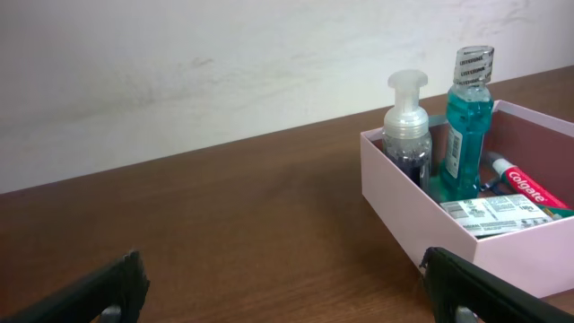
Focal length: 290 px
Horizontally, the mouthwash bottle at (469, 109) is offset from the gripper to the right.
Moving straight along its axis, the tool tip reaches the level of the mouthwash bottle at (469, 109) after twenty-one centimetres.
